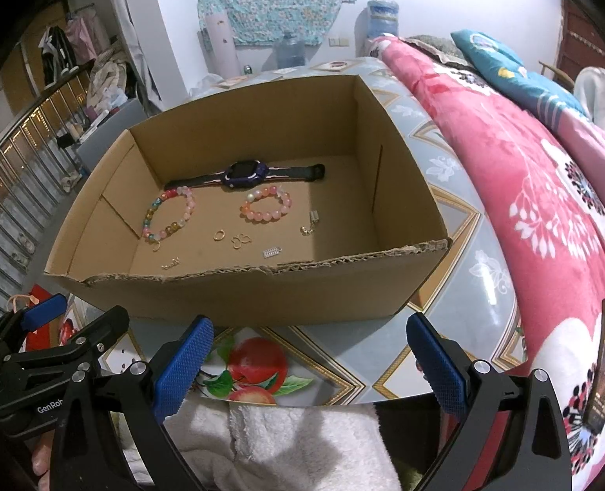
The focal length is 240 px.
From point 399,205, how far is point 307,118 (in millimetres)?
164

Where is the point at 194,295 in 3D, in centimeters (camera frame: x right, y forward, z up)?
(-6.1, 12.4, -2.8)

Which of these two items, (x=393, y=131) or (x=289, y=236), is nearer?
(x=393, y=131)

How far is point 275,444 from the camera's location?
5.67 inches

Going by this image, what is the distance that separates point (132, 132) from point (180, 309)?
0.835ft

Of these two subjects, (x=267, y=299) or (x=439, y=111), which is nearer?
(x=267, y=299)

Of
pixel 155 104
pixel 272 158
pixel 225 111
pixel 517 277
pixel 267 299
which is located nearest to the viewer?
pixel 267 299

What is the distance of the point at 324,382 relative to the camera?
16.3cm

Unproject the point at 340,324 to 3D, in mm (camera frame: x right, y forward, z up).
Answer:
(30, 186, -63)

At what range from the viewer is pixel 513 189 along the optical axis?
200mm

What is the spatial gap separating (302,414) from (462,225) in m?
0.23

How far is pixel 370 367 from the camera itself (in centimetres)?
16.3

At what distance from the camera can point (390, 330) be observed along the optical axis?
6.92 inches

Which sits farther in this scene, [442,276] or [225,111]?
[225,111]

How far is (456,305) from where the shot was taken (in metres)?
0.17

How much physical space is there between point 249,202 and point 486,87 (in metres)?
0.68

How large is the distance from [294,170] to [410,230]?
0.18m

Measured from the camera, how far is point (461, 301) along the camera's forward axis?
0.552 ft

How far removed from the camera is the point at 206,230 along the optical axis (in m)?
0.25

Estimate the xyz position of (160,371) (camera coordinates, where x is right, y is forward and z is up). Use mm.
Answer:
(-48, 63, -42)

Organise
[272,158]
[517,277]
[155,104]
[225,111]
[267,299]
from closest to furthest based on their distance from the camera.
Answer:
[267,299] < [517,277] < [225,111] < [272,158] < [155,104]

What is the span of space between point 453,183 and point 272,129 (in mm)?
220

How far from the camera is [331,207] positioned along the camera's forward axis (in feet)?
0.81
